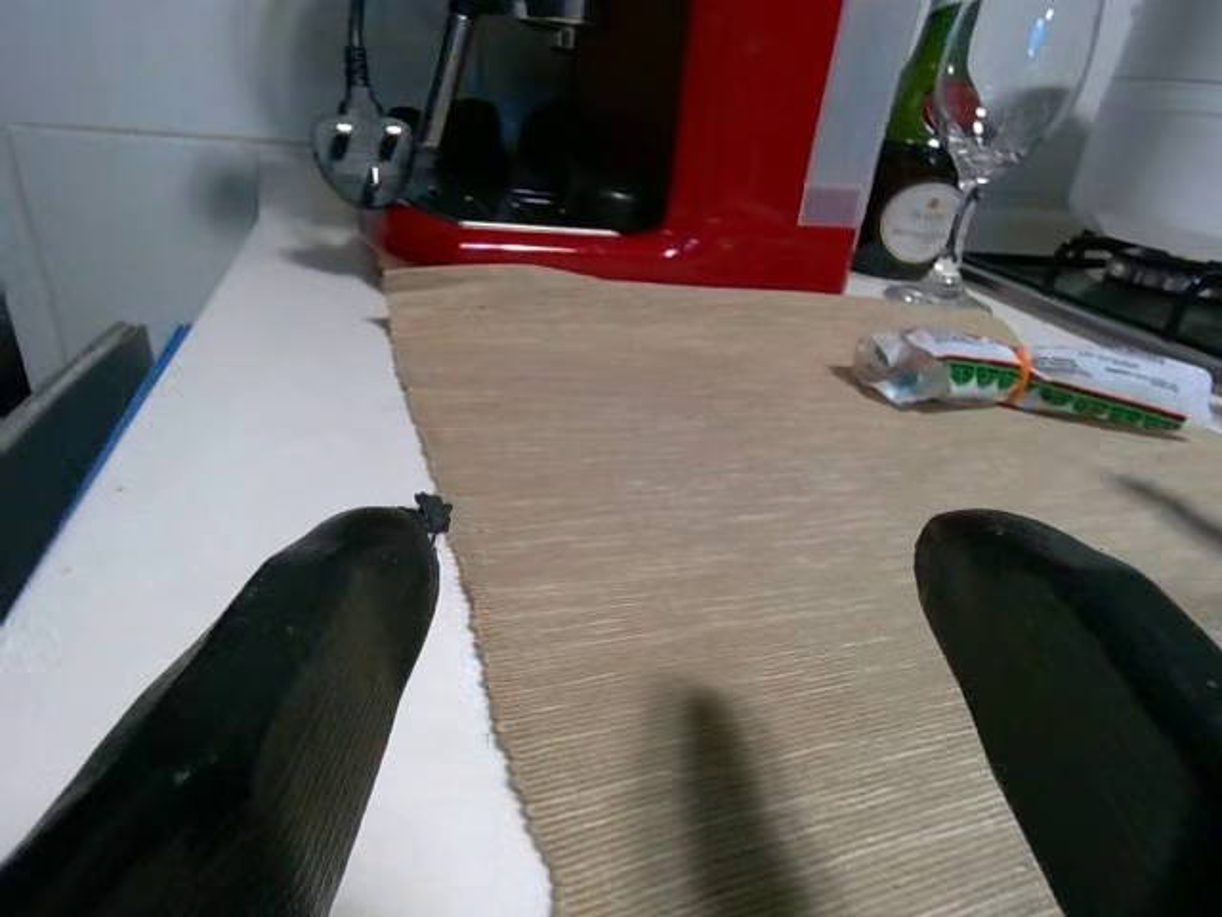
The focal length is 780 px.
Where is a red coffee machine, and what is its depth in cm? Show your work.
Pixel: (669, 167)
Edge pixels: (415, 145), (820, 145)
Apparent span = 820 - 415 = 405 px
Real span ≈ 19.1 cm
Depth = focal length * real span / apparent span = 780 * 19.1 / 405 = 36.8 cm
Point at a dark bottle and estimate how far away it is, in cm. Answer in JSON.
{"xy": [913, 199], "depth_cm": 51.7}
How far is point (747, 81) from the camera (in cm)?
35.2
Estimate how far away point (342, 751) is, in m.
0.073
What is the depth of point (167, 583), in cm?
17.0
